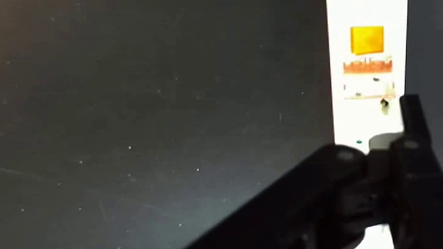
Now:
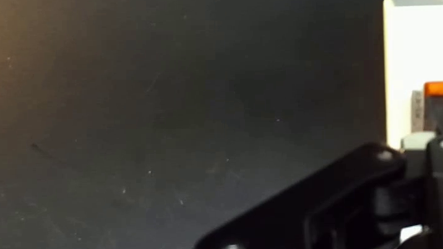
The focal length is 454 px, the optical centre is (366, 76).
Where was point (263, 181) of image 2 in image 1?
[247, 87]
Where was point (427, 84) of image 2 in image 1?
[351, 28]
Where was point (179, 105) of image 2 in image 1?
[188, 36]
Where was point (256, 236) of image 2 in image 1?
on the gripper
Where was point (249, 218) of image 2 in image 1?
on the gripper
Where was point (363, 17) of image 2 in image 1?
out of view
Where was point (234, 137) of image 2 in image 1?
[226, 58]
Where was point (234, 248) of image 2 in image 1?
on the gripper
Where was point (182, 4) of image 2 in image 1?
out of view
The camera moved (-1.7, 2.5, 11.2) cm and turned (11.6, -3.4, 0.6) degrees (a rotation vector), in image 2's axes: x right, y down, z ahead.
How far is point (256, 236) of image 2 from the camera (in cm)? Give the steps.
Same point in image 1: it moves with the camera, so can't triangulate
Depth ≈ 8.9 cm
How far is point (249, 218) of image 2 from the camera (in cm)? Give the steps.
Same point in image 1: it moves with the camera, so can't triangulate
Depth ≈ 9.5 cm
